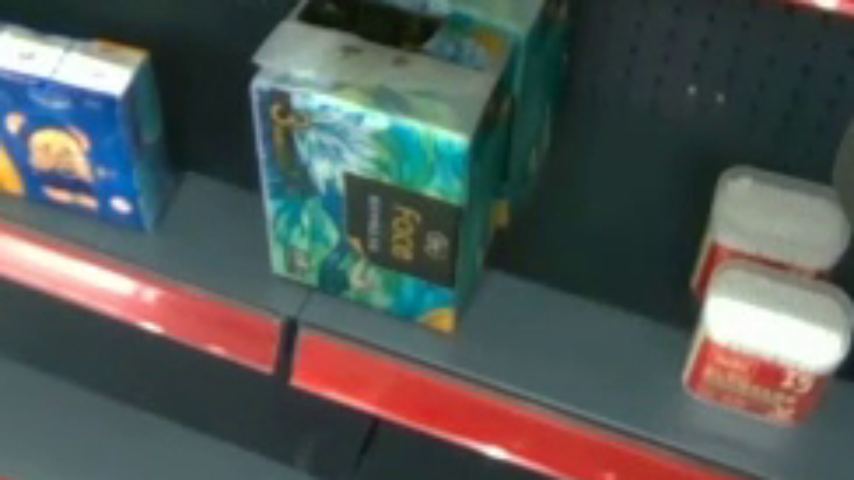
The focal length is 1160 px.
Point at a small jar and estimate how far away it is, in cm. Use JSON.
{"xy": [768, 348], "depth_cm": 65.8}
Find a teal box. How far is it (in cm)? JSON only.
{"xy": [379, 120], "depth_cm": 61.8}
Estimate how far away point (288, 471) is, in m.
1.033
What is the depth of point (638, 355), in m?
0.728
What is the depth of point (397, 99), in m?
0.618
